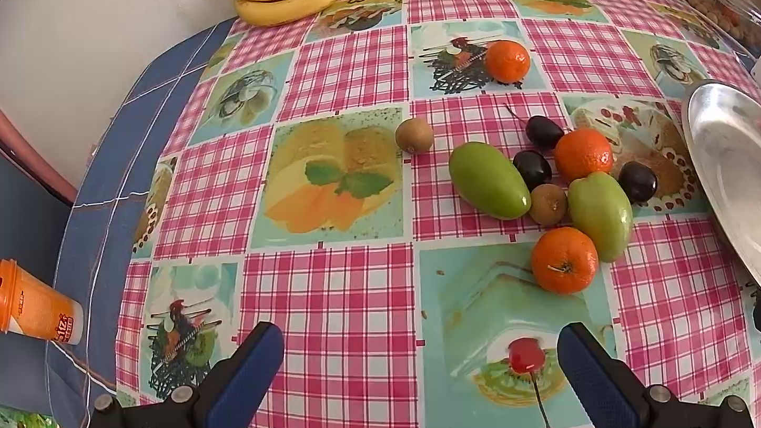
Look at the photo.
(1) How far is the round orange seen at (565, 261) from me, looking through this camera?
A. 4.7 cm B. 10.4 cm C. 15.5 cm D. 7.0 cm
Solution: C
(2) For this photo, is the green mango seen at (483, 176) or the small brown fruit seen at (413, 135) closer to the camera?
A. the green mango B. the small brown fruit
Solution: A
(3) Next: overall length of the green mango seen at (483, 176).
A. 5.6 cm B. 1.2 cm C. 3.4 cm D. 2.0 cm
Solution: A
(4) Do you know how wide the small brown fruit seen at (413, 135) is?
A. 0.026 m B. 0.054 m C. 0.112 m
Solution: A
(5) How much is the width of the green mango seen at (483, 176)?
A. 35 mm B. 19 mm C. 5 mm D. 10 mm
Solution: A
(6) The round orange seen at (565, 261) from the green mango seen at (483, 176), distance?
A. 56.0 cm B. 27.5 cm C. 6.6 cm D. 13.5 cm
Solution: C
